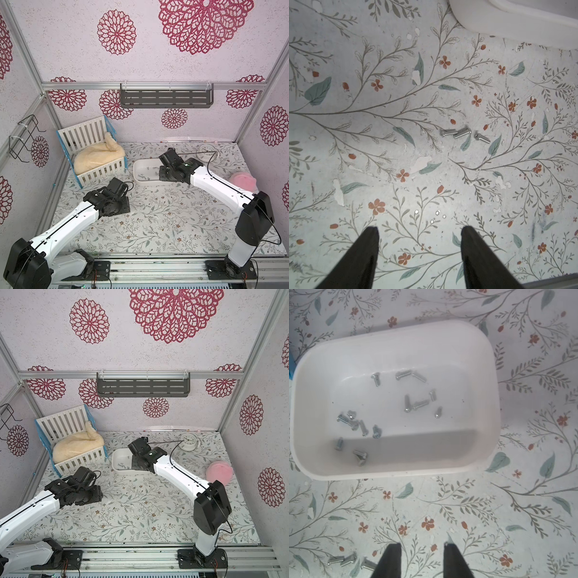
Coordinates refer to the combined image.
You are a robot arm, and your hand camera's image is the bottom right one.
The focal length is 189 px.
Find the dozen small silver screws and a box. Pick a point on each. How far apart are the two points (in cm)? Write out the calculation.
Dozen small silver screws: at (407, 404), depth ≈ 27.5 cm
Box: at (311, 405), depth ≈ 26.1 cm
Offset across the image ≈ 13.2 cm
Depth offset = 27.5 - 26.1 = 1.4 cm
Distance = √(offset across the image² + depth offset²) = √(13.2² + 1.4²) = 13.3 cm
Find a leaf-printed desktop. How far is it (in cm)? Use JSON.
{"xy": [563, 516], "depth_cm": 23.4}
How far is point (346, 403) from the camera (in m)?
0.29
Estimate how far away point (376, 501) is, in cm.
27.3
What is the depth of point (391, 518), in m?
0.27
